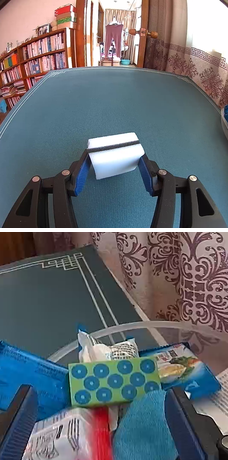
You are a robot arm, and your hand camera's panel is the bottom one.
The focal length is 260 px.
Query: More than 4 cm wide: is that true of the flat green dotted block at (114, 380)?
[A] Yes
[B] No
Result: [B]
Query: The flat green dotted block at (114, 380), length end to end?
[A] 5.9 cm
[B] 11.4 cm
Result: [A]
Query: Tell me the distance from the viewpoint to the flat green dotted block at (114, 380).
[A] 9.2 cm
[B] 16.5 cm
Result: [B]
